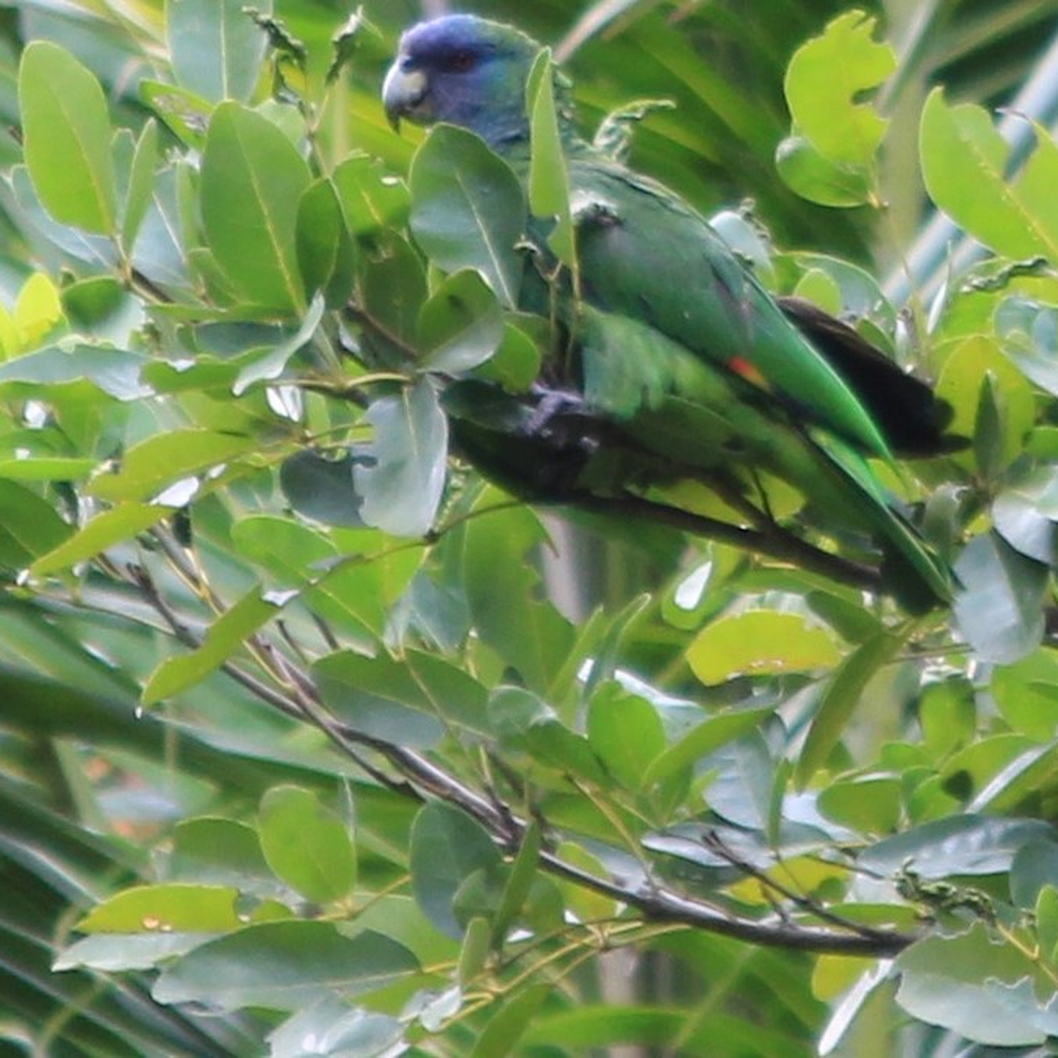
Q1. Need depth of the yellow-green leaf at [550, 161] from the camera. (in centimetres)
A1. Approximately 124.1 centimetres.

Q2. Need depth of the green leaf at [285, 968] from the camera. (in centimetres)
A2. Approximately 128.8 centimetres.

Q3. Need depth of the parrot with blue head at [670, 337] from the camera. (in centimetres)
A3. Approximately 151.0 centimetres.

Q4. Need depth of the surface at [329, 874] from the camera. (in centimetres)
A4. Approximately 132.8 centimetres.

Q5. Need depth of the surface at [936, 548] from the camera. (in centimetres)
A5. Approximately 134.7 centimetres.

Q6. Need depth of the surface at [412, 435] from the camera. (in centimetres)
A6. Approximately 124.1 centimetres.

